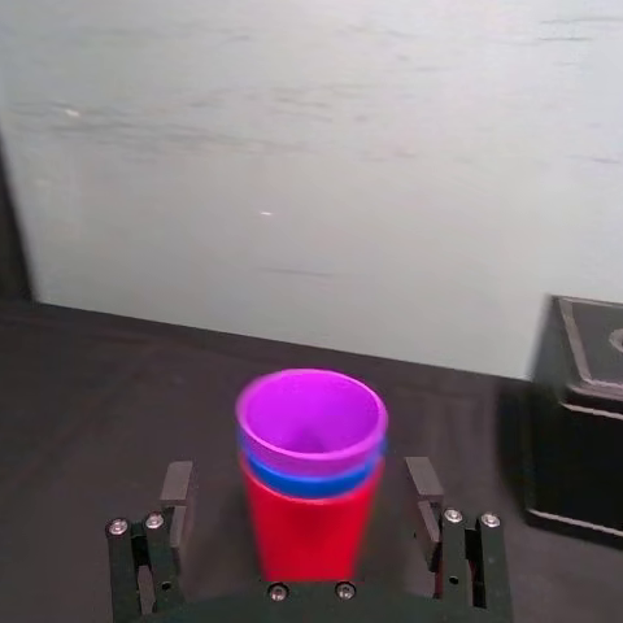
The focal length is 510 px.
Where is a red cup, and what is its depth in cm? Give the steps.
Location: (308, 539)
Opposite edges: (251, 520), (367, 521)
Apparent size = sqrt((367 - 251)^2 + (521 - 520)^2) = 116 px
Actual size ≈ 5.3 cm
Depth = focal length * actual size / apparent size = 510 * 5.3 / 116 = 23.3 cm
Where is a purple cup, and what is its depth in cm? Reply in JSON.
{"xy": [310, 422], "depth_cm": 25.8}
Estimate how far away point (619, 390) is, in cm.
25.1
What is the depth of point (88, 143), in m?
0.806
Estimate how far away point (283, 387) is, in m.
0.249
